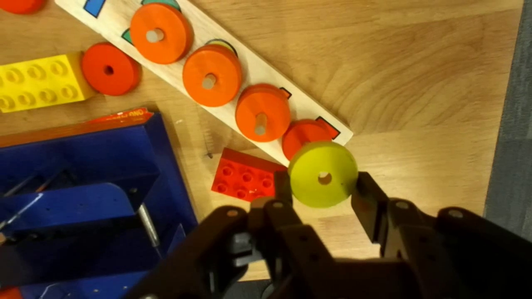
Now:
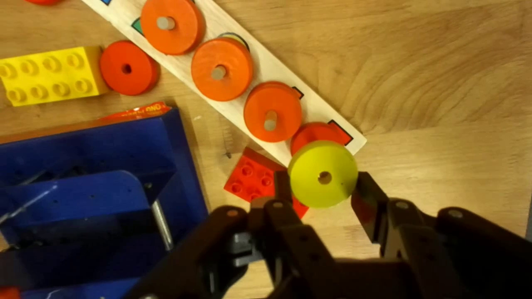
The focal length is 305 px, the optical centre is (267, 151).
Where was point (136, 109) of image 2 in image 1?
[120, 113]
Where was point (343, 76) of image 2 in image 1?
[315, 83]
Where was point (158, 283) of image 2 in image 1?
on the gripper
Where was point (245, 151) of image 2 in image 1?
[224, 152]
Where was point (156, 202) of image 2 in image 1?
[142, 205]
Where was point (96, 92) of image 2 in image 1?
[82, 97]
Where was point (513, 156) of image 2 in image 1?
[471, 156]
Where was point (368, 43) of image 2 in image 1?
[339, 53]
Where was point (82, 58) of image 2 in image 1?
[66, 66]
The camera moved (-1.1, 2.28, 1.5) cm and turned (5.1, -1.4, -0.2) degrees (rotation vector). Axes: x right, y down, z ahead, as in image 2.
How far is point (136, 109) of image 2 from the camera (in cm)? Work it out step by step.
Match in image 1: (120, 113)
Lens distortion: small
Without the rotation = (120, 113) rotated by (-5.1, 1.4, 0.2) degrees = (130, 140)
Disparity in y = 140 - 109 = 31 px
Pixels from centre = 140 - 151 = -11 px
Depth = (focal length * move down - pixels from centre * move ahead) / disparity = (305 * 2.28 - (-11) * 1.5) / 31 = (695.4 - (-16.5)) / 31 = 711.9 / 31 = 23.0 cm
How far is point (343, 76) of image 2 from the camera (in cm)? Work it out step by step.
Match in image 1: (315, 83)
Lens distortion: small
Without the rotation = (315, 83) rotated by (-5.1, 1.4, 0.2) degrees = (322, 111)
Disparity in y = 111 - 76 = 35 px
Pixels from centre = 111 - 151 = -40 px
Depth = (focal length * move down - pixels from centre * move ahead) / disparity = (305 * 2.28 - (-40) * 1.5) / 35 = (695.4 - (-60)) / 35 = 755.4 / 35 = 21.6 cm
